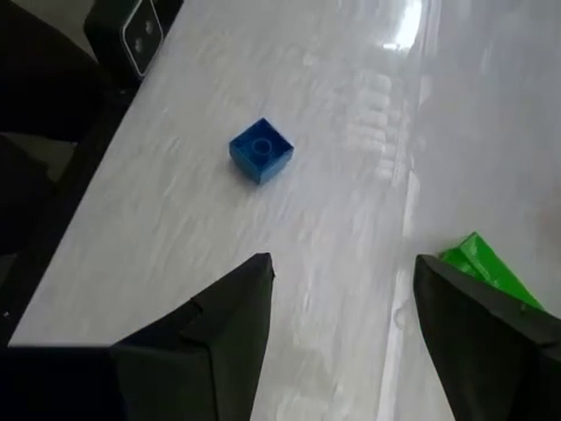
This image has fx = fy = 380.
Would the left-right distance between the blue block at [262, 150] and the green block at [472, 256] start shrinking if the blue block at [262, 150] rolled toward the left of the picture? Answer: no
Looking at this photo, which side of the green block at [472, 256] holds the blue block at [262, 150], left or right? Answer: left
